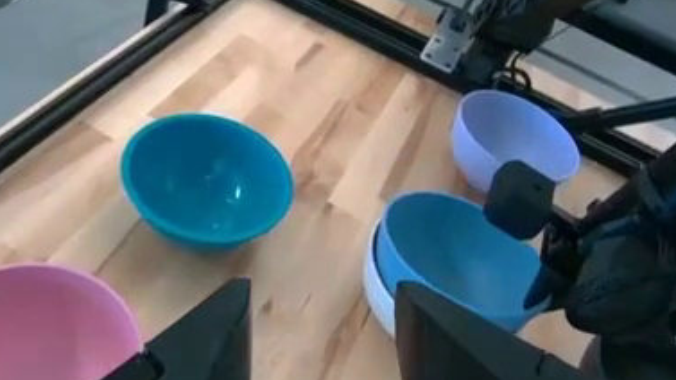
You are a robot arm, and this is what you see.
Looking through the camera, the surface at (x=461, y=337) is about 82mm away.
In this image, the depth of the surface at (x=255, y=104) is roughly 707mm.
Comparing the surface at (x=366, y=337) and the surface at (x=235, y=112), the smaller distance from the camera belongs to the surface at (x=366, y=337).
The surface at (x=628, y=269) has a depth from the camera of 393mm.
